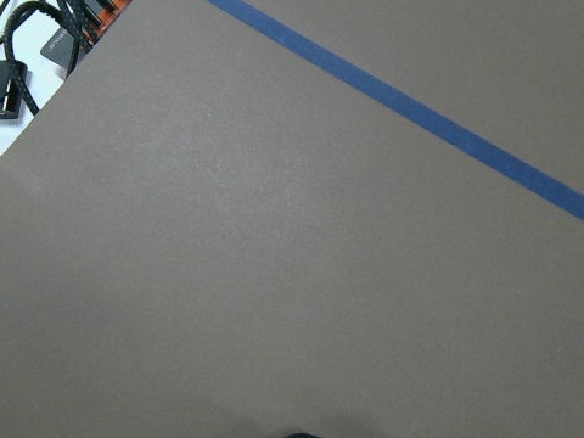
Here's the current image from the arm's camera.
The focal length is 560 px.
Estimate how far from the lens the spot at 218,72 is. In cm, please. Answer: Roughly 28.8 cm.
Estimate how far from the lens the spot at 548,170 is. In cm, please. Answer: Roughly 25.2 cm.
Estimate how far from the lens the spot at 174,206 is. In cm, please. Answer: Roughly 26.8 cm.
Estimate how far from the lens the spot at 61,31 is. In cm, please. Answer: Roughly 41.6 cm.
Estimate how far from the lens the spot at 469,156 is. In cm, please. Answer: Roughly 25.9 cm.
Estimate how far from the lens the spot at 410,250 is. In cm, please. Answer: Roughly 24.8 cm.
